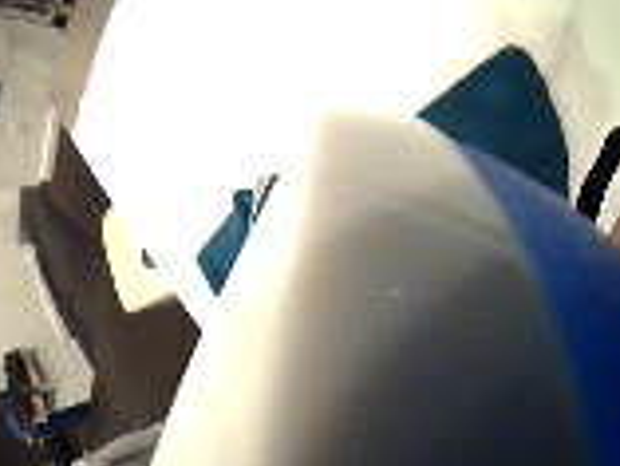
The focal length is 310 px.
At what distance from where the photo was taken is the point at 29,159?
206.1 cm

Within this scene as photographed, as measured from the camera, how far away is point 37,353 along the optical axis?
68.74 inches

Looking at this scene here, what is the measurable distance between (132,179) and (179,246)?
182 mm

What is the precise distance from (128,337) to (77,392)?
1.061 metres

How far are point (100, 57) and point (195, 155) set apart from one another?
44.8 cm

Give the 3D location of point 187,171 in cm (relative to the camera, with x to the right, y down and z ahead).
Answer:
(-17.6, -9.4, 42.3)

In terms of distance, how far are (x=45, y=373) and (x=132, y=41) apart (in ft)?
8.463

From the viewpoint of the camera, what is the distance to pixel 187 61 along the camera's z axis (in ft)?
1.338

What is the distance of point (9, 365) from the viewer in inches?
59.12

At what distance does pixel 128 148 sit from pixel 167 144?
0.128 m

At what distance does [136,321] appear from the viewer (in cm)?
155.1

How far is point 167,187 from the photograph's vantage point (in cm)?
44.8

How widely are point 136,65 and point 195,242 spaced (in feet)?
1.224

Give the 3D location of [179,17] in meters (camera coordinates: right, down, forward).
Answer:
(-0.190, -0.361, 0.410)

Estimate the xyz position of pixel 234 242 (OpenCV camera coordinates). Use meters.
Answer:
(-0.090, 0.011, 0.365)

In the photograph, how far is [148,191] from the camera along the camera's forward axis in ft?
1.556

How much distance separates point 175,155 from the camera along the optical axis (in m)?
0.433

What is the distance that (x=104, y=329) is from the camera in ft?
5.741
